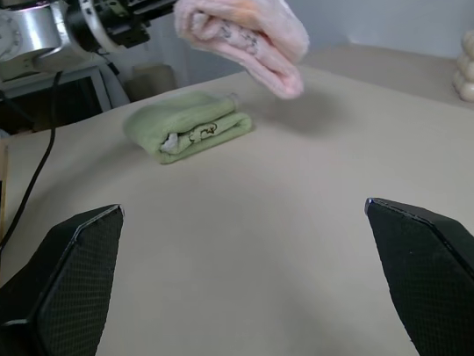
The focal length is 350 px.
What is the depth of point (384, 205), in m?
0.09
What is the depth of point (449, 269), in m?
0.07
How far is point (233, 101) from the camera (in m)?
0.48
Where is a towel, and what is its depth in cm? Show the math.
Position in the image: (178, 127)
Edges: (137, 143), (235, 104)
Span in pixels = sqrt((235 - 137)^2 + (143 - 104)^2) = 105 px
Real span: about 14.4 cm
Depth = focal length * real span / span in pixels = 350 * 14.4 / 105 = 48.0 cm
